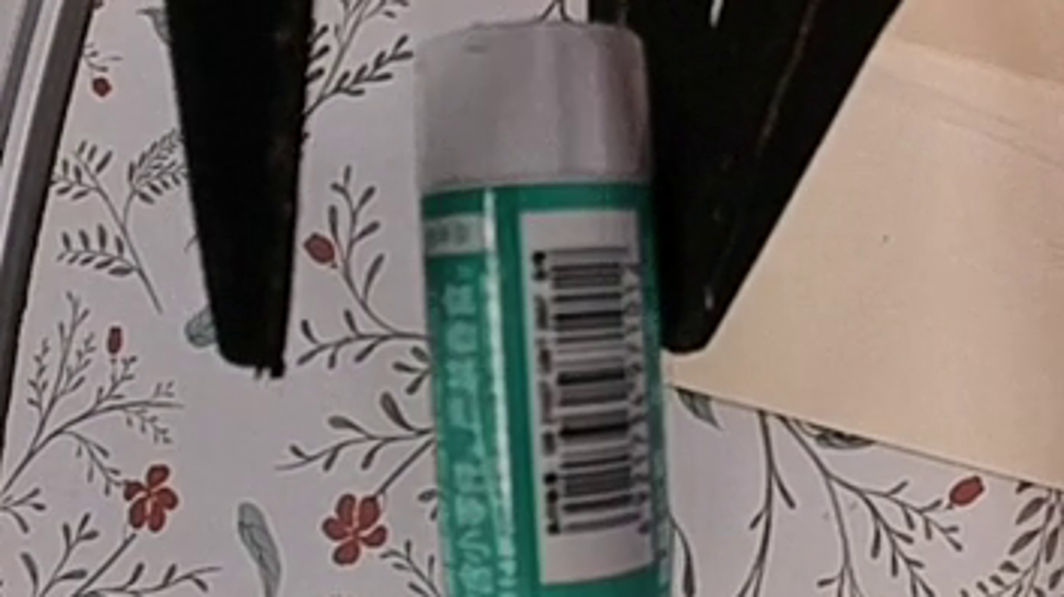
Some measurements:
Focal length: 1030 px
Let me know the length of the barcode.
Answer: 0.021 m
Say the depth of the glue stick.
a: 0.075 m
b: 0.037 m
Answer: a: 0.075 m
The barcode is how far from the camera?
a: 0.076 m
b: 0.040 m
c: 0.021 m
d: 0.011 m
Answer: a: 0.076 m
